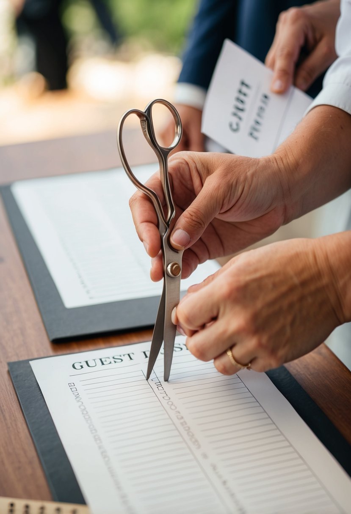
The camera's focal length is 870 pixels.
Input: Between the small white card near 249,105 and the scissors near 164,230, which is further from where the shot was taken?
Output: small white card
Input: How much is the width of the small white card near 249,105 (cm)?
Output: 10.2
